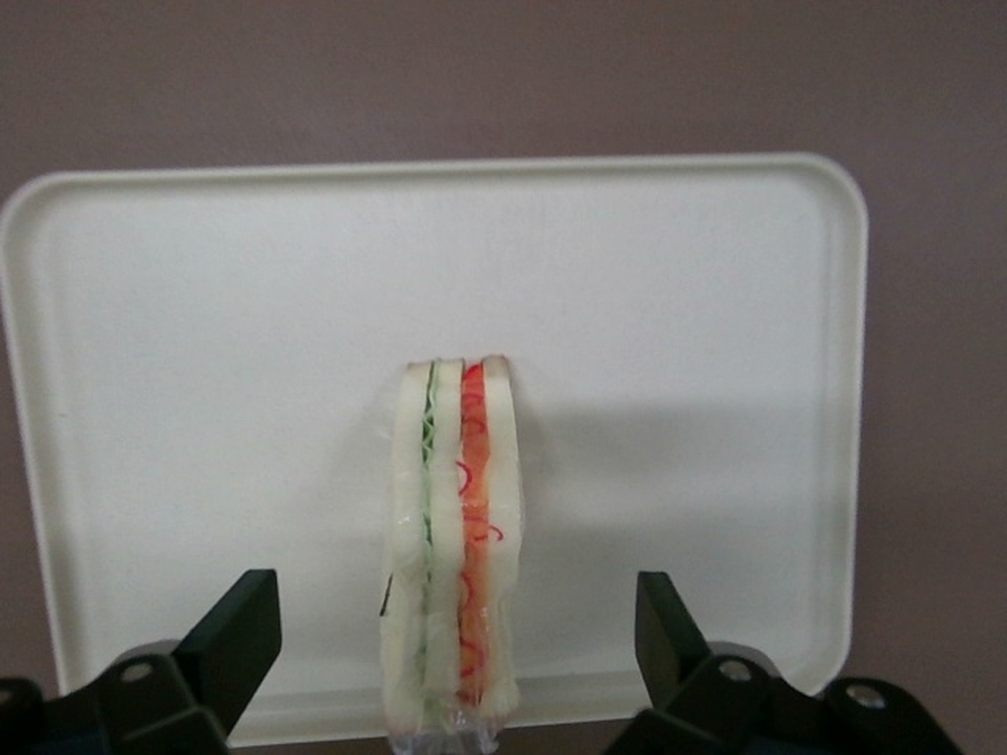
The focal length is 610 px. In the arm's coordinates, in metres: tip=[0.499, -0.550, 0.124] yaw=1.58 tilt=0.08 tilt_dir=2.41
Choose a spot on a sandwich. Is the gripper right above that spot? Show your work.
Sandwich: at (455, 551)
Where the gripper would land: (465, 505)
Error right in the image ≈ -0.003 m
Error up in the image ≈ -0.015 m
Image right, in the arm's axes = (cos(yaw), sin(yaw)) = (cos(1.58), sin(1.58)) = (-0.009, 1.000)
Image up, in the arm's axes = (-sin(yaw), cos(yaw)) = (-1.000, -0.009)
Move = error right × image right + error up × image up = -0.003 × (-0.009, 1.000) + (-0.015) × (-1.000, -0.009) = (0.015, -0.003) m
New position = tip + move = (0.499, -0.550) + (0.015, -0.003) = (0.514, -0.553) m
Distance to move = √(0.015² + (-0.003)²) = 0.015 m
Lined up (within 0.02 m)? 0.015 < 0.02, so yes
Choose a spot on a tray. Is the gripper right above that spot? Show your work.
Tray: at (188, 394)
Where the gripper would land: (465, 505)
Error right in the image ≈ -0.124 m
Error up in the image ≈ 0.037 m
Image right, in the arm's axes = (cos(yaw), sin(yaw)) = (cos(1.58), sin(1.58)) = (-0.009, 1.000)
Image up, in the arm's axes = (-sin(yaw), cos(yaw)) = (-1.000, -0.009)
Move = error right × image right + error up × image up = -0.124 × (-0.009, 1.000) + 0.037 × (-1.000, -0.009) = (-0.036, -0.124) m
New position = tip + move = (0.499, -0.550) + (-0.036, -0.124) = (0.463, -0.674) m
Distance to move = √((-0.036)² + (-0.124)²) = 0.129 m
Lined up (within 0.02 m)? 0.129 ≥ 0.02, so no
